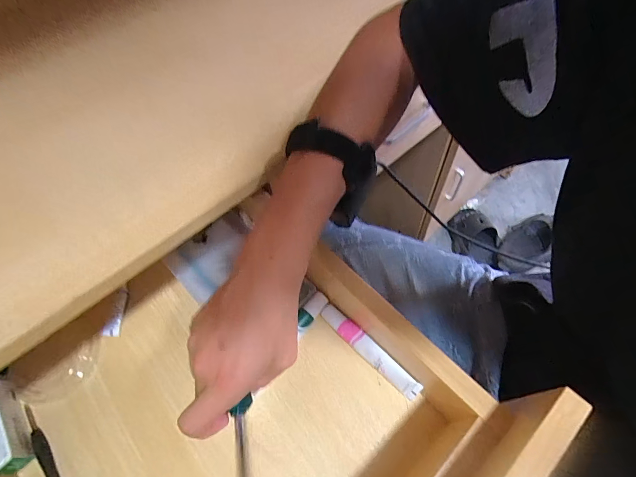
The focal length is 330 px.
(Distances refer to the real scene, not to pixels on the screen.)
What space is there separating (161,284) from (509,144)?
1.939ft

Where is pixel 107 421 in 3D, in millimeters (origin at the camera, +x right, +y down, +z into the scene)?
(-207, 179, 325)

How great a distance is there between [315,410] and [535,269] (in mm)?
892

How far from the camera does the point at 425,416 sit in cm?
30.9

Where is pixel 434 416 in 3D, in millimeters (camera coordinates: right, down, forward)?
(109, 167, 309)

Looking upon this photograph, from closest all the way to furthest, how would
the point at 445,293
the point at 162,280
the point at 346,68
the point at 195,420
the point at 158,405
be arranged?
the point at 195,420, the point at 346,68, the point at 158,405, the point at 162,280, the point at 445,293

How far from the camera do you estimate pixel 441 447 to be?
11.76 inches

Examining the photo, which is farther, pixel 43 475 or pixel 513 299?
pixel 513 299

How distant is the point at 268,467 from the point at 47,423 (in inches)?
8.88

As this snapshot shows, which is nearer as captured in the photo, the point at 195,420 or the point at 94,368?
the point at 195,420

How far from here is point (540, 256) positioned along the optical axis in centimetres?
95.0

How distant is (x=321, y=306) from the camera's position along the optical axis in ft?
1.19

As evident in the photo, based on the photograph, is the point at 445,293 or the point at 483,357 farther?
the point at 445,293

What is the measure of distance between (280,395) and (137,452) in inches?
5.51

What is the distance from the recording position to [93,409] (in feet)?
1.09

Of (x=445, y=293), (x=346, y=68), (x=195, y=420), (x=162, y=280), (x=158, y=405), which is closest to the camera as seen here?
(x=195, y=420)

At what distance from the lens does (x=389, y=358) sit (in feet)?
1.04

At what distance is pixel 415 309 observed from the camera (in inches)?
17.95

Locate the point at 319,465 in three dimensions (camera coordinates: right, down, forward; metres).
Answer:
(0.001, 0.202, 0.296)

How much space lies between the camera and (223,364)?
0.742ft

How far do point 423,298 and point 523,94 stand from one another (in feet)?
0.95

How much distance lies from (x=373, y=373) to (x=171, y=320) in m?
0.23

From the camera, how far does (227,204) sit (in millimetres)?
292
